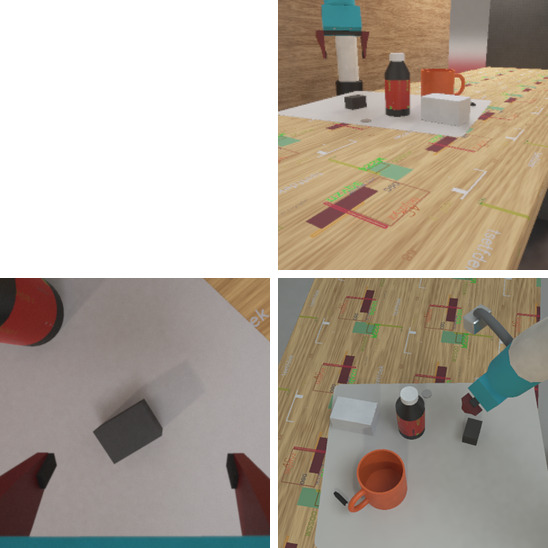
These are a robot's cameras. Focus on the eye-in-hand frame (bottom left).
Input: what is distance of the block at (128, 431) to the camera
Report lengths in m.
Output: Its depth is about 0.22 m.
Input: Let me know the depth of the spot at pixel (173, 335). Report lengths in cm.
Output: Roughly 23 cm.
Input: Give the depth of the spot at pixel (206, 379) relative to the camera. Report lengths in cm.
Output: The spot at pixel (206, 379) sits about 23 cm away.
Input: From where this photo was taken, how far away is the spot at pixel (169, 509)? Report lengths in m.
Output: Close to 0.25 m.
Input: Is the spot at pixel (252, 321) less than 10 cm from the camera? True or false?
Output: false
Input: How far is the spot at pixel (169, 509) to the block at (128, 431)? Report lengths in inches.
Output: approx 3 in
